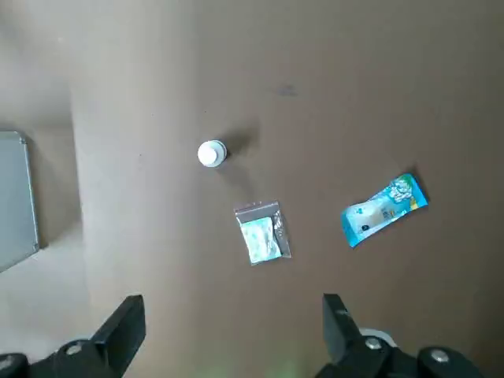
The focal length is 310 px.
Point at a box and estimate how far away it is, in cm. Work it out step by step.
Location: (16, 201)
Edges: (20, 131), (20, 261)
Span in pixels = 261 - 131 = 130 px
True span ~ 24.8 cm
Depth = focal length * true span / span in pixels = 310 * 24.8 / 130 = 59.1 cm
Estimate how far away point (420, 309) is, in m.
0.654
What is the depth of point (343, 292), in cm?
64.8
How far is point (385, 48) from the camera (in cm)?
55.7
